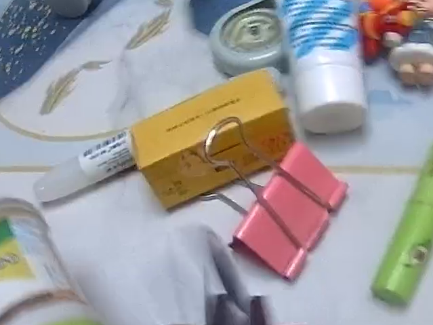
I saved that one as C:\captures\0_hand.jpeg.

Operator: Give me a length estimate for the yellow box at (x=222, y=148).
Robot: About 7.0 centimeters
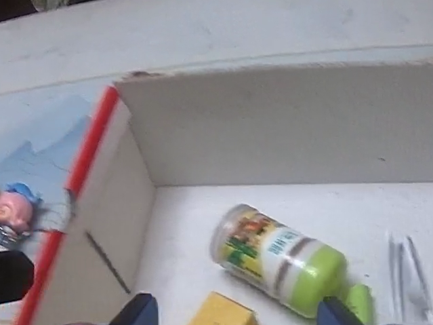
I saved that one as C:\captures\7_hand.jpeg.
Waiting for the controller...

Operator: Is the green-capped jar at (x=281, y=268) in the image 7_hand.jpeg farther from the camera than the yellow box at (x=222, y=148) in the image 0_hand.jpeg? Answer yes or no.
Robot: Yes
